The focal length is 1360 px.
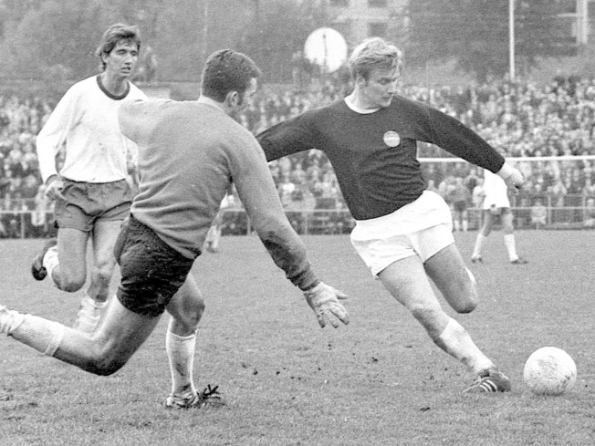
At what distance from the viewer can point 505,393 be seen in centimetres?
788

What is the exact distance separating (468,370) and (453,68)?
5795 centimetres

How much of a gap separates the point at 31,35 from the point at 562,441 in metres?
56.4

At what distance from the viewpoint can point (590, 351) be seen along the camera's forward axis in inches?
392

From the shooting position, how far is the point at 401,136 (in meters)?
7.97

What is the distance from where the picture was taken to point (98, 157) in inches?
371

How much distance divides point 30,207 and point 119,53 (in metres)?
24.1

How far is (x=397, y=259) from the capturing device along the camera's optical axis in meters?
7.96

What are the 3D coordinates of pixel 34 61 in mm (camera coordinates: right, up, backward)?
(-11629, 7153, -60705)

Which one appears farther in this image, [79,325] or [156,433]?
[79,325]

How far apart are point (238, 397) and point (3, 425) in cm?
147

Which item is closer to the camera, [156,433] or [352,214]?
[156,433]

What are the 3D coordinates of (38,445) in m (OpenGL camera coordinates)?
(-1.22, -1.05, -6.54)

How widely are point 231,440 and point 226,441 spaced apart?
0.06 m

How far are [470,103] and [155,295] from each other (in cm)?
3666

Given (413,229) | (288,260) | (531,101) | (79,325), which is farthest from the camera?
(531,101)

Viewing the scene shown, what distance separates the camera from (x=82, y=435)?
676 cm

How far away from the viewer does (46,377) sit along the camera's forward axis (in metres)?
8.78

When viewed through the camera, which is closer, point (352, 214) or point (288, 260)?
point (288, 260)

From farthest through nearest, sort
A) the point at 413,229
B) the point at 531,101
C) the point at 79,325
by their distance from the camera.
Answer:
the point at 531,101 > the point at 79,325 > the point at 413,229

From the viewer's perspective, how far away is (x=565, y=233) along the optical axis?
1213 inches

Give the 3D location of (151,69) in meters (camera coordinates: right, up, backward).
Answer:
(-5.34, 5.64, -50.17)

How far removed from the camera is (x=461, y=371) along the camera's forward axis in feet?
28.9
